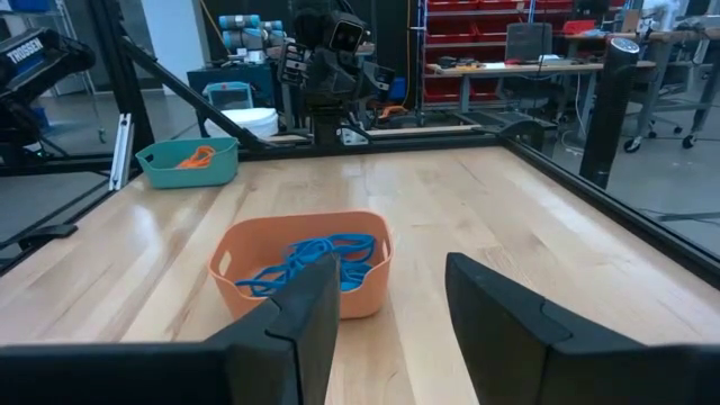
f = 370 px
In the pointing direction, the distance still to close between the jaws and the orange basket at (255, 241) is 231 mm.
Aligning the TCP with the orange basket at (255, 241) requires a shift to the left.
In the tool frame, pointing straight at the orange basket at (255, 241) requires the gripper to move down.
